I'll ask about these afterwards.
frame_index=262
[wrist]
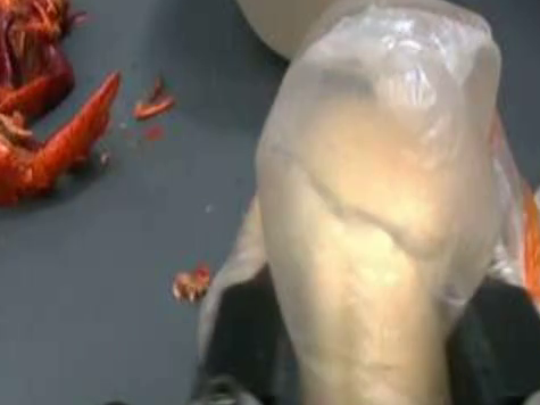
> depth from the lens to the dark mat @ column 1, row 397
The camera's distance to the dark mat @ column 1, row 397 comes out to 6.2 inches.
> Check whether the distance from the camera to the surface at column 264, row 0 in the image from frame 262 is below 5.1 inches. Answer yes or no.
No.
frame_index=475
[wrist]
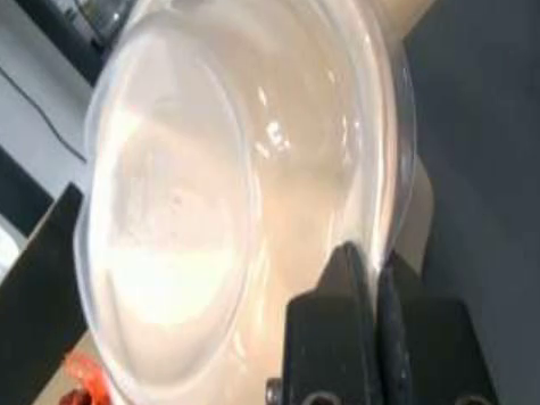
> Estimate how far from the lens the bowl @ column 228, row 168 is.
Looking through the camera, the bowl @ column 228, row 168 is about 6.7 inches away.
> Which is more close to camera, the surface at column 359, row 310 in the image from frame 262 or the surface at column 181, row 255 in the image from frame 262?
Depth-wise, of the surface at column 359, row 310 in the image from frame 262 and the surface at column 181, row 255 in the image from frame 262, the nearer is the surface at column 359, row 310 in the image from frame 262.
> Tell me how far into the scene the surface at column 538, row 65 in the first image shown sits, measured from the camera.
The surface at column 538, row 65 in the first image shown is at a depth of 8.2 inches.
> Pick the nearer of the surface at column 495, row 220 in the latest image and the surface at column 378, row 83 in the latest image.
Comparing the surface at column 495, row 220 in the latest image and the surface at column 378, row 83 in the latest image, the smaller distance from the camera belongs to the surface at column 378, row 83 in the latest image.
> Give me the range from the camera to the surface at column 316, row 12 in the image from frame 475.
The distance from the camera to the surface at column 316, row 12 in the image from frame 475 is 6.4 inches.
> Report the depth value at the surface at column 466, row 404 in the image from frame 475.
Along the camera's viewing axis, the surface at column 466, row 404 in the image from frame 475 is 3.6 inches out.
